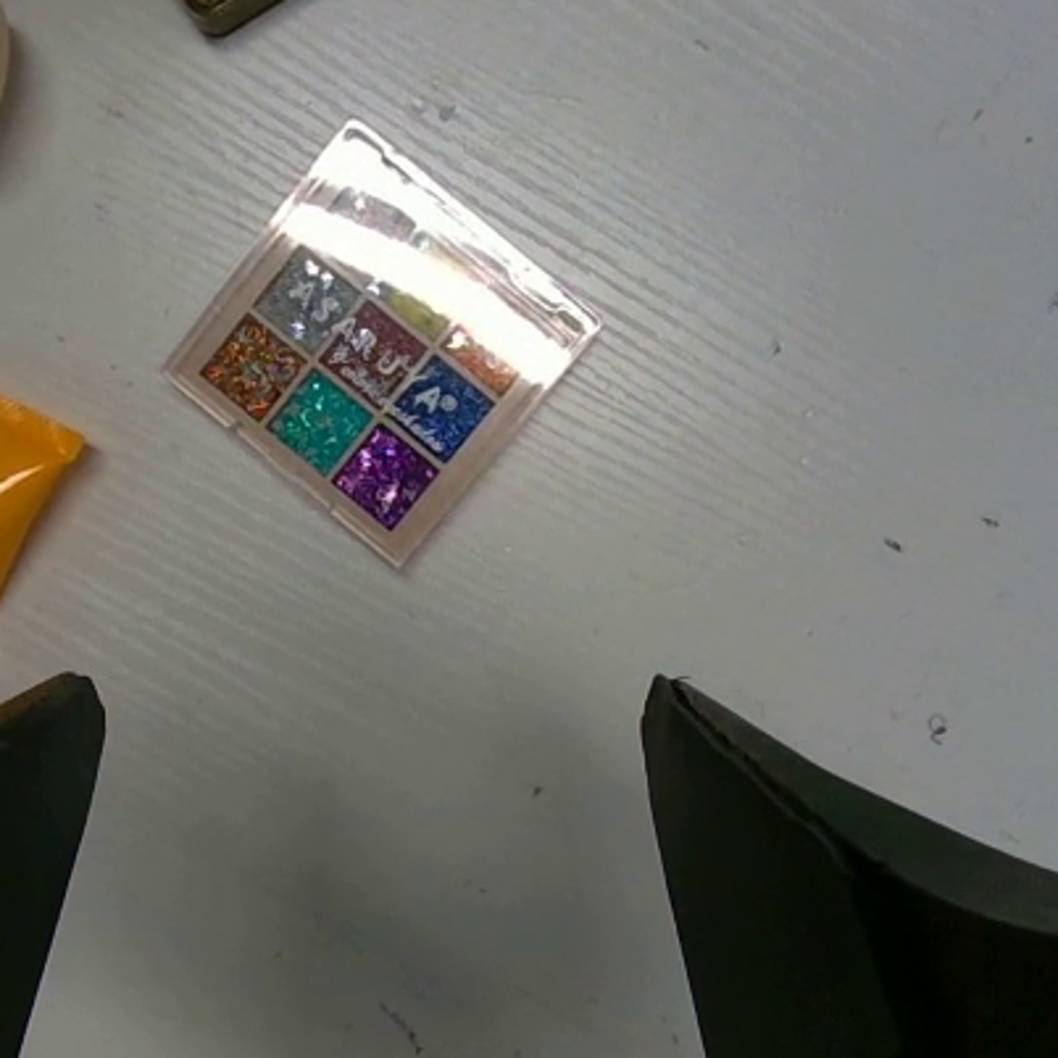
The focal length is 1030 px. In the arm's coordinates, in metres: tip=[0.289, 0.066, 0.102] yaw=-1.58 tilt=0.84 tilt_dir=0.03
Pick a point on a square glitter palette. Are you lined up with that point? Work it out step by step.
Square glitter palette: pixel (380, 343)
Where the gripper would land, going straight down: (405, 641)
Offset right in the image ≈ -0.006 m
Offset up in the image ≈ 0.068 m
Image right, in the arm's axes = (cos(yaw), sin(yaw)) = (cos(-1.58), sin(-1.58)) = (-0.009, -1.000)
Image up, in the arm's axes = (-sin(yaw), cos(yaw)) = (1.000, -0.009)
Move = offset right · image right + offset up · image up = -0.006 · (-0.009, -1.000) + 0.068 · (1.000, -0.009) = (0.068, 0.005) m
Goal = tip + move = (0.289, 0.066) + (0.068, 0.005) = (0.357, 0.071) m
Distance to move = √(0.068² + 0.005²) = 0.068 m
Lined up (within 0.02 m)? 0.068 ≥ 0.02, so no
